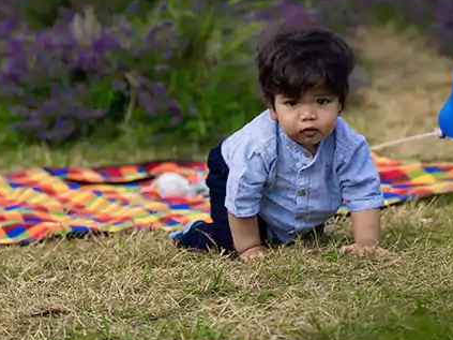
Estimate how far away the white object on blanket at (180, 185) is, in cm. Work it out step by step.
Endpoints: (153, 185), (206, 185)
True size ≈ 21.4 cm
Apparent size = 206 − 153 = 53 px
Focal length ≈ 980 px
Distance from the camera = focal length × true size / apparent size = 980 × 21.4 / 53 = 395.7 cm
